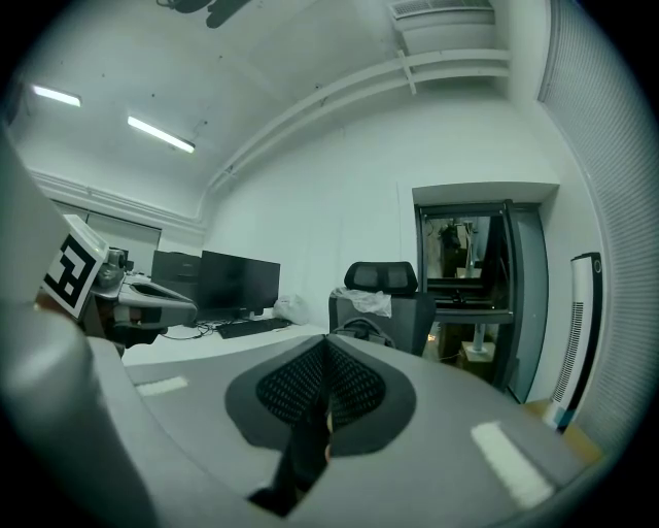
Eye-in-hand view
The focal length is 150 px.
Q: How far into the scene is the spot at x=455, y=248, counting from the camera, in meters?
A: 1.1
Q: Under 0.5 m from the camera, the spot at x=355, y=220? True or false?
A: False
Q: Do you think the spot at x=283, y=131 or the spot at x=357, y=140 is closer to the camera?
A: spot at x=357, y=140
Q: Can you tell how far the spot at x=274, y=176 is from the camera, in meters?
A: 1.9
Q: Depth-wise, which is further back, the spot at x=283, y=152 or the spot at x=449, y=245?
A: spot at x=283, y=152
